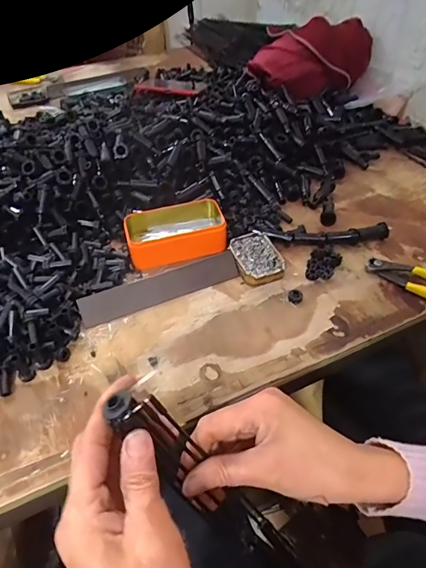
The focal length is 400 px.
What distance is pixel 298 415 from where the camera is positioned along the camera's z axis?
0.922 ft

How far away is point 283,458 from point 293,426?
2.2cm

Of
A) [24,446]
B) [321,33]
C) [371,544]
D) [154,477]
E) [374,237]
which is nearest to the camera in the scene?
[154,477]

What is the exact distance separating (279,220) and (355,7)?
0.55 m

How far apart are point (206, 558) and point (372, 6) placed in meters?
0.97

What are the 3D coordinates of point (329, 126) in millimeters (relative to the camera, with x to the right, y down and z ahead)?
(209, -283, 708)

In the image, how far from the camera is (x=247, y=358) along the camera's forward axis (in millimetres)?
471

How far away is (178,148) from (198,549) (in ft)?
1.84

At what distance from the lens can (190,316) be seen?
513 millimetres

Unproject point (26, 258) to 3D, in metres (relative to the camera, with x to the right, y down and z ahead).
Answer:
(-0.260, -0.035, 0.552)

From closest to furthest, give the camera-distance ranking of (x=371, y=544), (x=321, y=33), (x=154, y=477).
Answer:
1. (x=154, y=477)
2. (x=371, y=544)
3. (x=321, y=33)

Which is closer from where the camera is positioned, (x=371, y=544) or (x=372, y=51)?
(x=371, y=544)

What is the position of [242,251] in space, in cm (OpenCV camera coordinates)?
(4.3, -4.6, 56.9)

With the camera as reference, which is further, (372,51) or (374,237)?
(372,51)

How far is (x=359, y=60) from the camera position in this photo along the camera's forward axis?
2.713 ft

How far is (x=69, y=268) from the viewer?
0.55 meters

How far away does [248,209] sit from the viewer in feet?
2.02

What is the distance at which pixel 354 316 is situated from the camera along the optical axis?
0.50 metres

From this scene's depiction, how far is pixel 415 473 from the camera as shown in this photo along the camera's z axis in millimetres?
272

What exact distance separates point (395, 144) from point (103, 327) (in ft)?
2.02

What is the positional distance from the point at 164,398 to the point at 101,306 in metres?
0.15

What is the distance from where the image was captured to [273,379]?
44.8 centimetres

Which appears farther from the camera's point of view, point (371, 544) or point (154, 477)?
point (371, 544)
